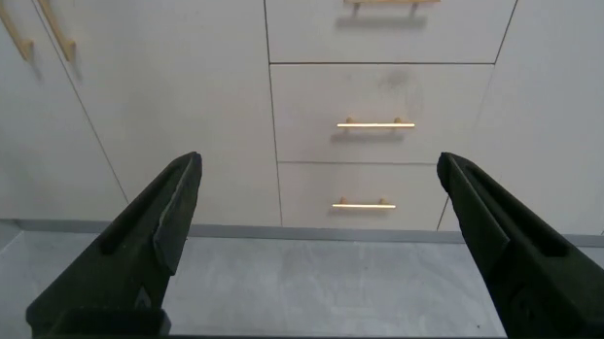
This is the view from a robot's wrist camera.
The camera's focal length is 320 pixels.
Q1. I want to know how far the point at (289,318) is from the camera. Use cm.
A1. It's roughly 75.7 centimetres from the lens.

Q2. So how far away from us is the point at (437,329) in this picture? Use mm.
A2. Somewhere near 728 millimetres.

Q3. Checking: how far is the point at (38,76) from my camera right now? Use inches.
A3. 24.7 inches, roughly.

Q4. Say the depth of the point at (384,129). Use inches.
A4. The depth is 26.4 inches.

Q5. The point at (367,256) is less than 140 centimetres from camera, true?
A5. Yes.

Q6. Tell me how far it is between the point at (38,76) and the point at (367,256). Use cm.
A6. Estimated: 86.2 centimetres.

